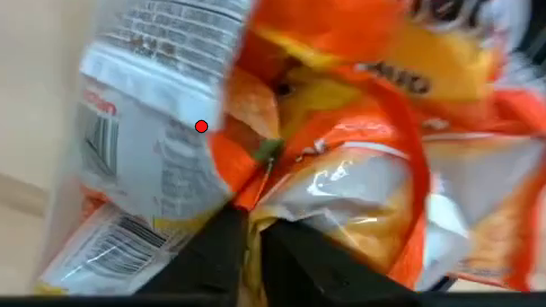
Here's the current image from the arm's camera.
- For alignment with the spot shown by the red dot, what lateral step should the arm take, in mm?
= 15 to the left
